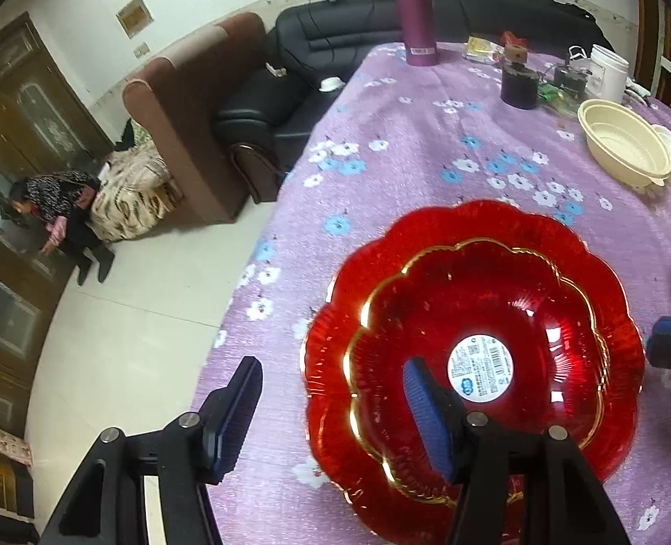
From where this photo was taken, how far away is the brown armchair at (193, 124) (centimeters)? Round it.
Estimated at 100 centimeters.

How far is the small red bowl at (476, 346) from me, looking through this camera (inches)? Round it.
Roughly 6 inches.

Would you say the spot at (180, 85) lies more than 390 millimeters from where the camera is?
Yep.

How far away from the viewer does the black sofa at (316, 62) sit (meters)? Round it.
1.18 meters from the camera.

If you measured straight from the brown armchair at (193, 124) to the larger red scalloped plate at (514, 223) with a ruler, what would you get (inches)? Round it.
The distance is about 49 inches.

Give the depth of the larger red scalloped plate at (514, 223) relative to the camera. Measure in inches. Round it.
Looks like 6 inches.

